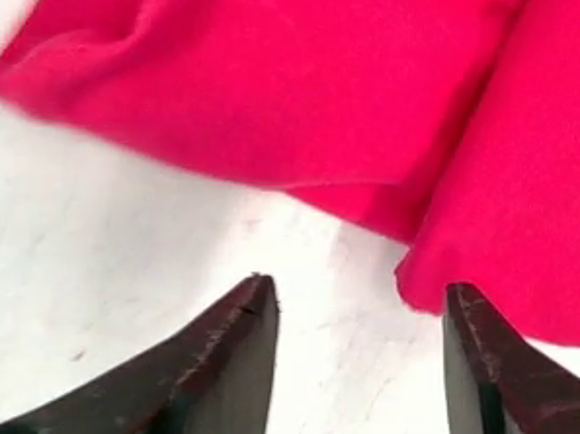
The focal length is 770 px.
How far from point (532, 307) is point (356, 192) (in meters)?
0.067

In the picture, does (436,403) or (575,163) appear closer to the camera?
(575,163)

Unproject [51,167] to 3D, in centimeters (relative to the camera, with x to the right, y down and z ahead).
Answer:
(-7.3, -1.5, 24.8)

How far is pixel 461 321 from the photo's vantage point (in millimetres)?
117

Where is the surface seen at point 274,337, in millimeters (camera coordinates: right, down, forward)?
(-3, 23, 149)

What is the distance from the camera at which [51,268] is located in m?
0.261

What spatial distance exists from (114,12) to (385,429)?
0.181m

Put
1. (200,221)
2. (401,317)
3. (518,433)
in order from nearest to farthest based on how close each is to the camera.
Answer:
(518,433), (200,221), (401,317)

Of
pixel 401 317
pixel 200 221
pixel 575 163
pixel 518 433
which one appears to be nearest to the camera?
pixel 518 433

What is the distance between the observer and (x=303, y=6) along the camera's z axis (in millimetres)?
220

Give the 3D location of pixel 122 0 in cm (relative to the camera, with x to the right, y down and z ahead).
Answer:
(-4.8, -6.3, 22.9)

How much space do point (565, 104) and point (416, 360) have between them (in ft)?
0.399

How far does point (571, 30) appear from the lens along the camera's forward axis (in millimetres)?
201

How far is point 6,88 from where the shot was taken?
213mm

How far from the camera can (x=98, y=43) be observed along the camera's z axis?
210 millimetres

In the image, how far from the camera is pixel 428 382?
29.2 cm

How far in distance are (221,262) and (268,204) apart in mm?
26

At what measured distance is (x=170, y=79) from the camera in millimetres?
219

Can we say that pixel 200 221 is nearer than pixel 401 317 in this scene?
Yes

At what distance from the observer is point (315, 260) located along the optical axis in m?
0.267

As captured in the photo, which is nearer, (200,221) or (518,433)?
(518,433)

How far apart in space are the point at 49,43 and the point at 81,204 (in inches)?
2.41
